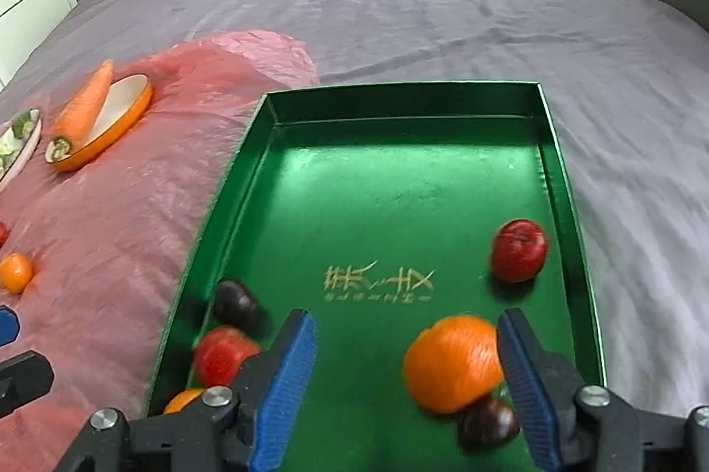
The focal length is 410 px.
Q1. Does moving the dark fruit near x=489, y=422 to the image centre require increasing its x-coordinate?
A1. No

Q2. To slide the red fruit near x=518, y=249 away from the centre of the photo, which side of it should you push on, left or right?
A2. Left

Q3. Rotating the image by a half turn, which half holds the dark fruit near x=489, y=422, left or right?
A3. Left

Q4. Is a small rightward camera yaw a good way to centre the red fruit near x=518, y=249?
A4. Yes

